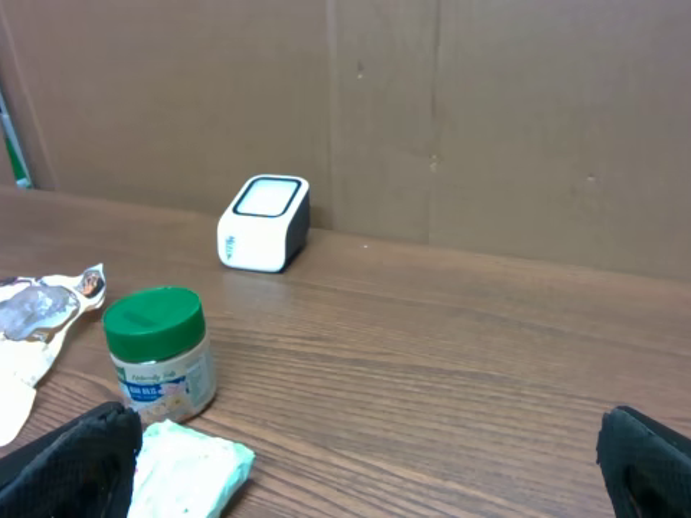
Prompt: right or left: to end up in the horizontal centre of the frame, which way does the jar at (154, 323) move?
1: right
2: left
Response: 1

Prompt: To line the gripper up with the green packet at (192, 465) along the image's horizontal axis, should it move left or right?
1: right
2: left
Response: 2

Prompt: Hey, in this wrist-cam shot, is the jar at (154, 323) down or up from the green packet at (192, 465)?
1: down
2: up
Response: 2

